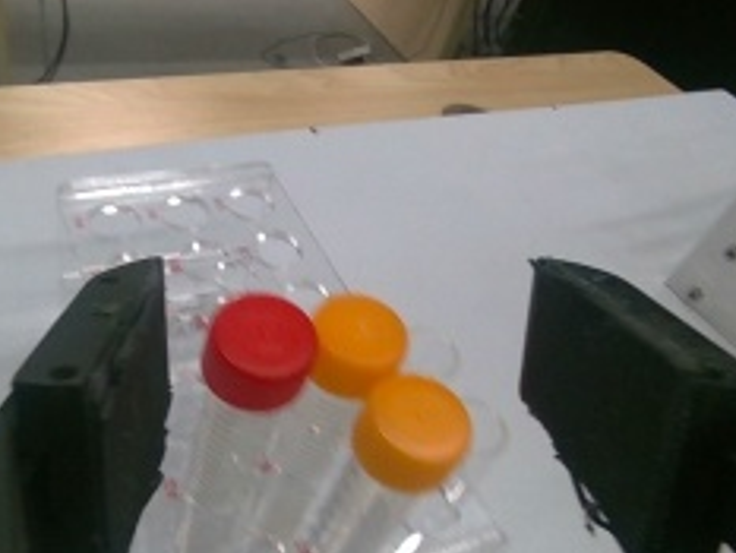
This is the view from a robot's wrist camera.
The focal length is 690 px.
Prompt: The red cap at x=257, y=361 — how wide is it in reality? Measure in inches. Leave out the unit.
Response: 0.8

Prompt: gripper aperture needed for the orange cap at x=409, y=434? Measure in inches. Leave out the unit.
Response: 0.8

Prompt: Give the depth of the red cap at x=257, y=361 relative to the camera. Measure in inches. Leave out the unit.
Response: 4.8

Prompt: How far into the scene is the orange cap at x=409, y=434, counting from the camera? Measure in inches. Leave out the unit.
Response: 4.9

